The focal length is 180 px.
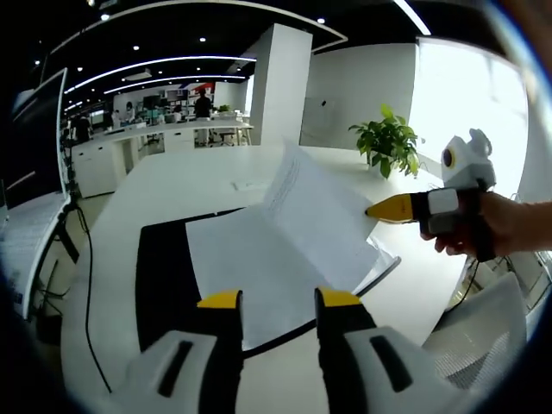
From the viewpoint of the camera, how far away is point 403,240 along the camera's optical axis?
0.38 meters

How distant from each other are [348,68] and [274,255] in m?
3.51

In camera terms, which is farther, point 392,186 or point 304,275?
point 392,186

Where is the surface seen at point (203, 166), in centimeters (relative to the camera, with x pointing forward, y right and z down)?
(69.0, -30.9, -16.3)

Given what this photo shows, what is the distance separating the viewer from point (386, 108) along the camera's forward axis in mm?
733

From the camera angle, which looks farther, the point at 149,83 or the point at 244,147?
the point at 149,83

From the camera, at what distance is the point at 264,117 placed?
2635 mm

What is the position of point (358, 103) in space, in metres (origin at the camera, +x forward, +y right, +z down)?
(2.417, 1.308, -1.696)

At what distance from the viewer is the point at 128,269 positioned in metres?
0.23

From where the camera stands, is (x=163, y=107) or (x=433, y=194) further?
(x=163, y=107)

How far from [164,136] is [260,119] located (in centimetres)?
152.3

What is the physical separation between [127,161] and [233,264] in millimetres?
3292

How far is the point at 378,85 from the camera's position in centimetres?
201.6

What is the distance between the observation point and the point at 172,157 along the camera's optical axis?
2.599 ft

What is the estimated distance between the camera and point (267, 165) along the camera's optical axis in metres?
0.77

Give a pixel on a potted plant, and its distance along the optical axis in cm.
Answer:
(388, 142), 70.3 cm

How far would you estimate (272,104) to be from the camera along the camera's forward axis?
2.57m

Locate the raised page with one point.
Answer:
(319, 216)

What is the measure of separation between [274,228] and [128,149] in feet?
10.54
